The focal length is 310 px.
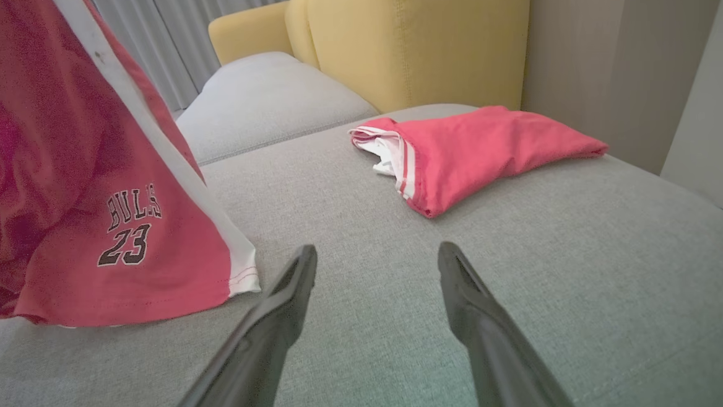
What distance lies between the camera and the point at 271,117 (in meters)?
0.70

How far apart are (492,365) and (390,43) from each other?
66.7 cm

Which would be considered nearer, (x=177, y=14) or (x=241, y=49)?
(x=241, y=49)

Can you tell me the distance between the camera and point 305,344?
0.580 ft

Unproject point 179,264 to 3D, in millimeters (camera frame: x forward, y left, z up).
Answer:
(217, 130, -44)

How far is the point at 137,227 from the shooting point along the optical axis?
8.67 inches

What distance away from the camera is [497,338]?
66 mm

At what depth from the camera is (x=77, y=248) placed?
0.702 feet

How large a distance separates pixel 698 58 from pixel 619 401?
790mm

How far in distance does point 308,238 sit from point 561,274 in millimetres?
184

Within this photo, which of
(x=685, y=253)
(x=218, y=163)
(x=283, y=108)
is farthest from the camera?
(x=283, y=108)

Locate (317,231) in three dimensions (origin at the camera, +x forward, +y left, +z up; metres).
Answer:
(0.253, 0.036, -0.024)

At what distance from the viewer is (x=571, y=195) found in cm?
24.5

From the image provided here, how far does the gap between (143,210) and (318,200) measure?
136mm

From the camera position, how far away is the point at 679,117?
62.2 centimetres

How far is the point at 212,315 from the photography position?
0.20 meters

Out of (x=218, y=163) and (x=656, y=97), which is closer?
(x=218, y=163)
